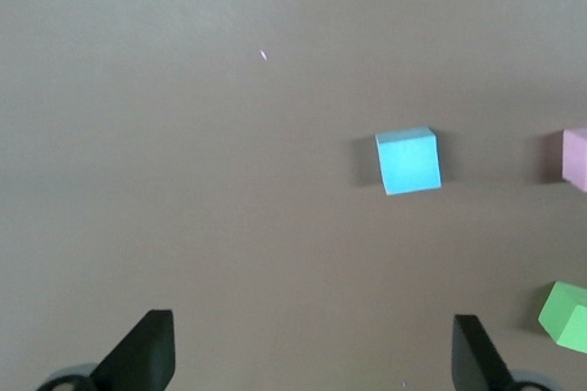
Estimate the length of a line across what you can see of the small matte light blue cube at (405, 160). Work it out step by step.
Physical size ≈ 6.1 cm
Edge pixels: (380, 164), (436, 156)
Apparent size = √((436 − 380)² + (164 − 156)²) = 57 px
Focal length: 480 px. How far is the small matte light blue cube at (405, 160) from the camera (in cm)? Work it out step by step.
Depth = focal length × physical size / apparent size = 480 × 6.1 / 57 = 51.4 cm
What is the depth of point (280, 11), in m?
0.538
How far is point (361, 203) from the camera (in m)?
0.592
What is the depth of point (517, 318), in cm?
62.6
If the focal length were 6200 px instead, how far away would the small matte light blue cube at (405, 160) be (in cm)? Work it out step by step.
Depth = focal length × physical size / apparent size = 6200 × 6.1 / 57 = 663.5 cm
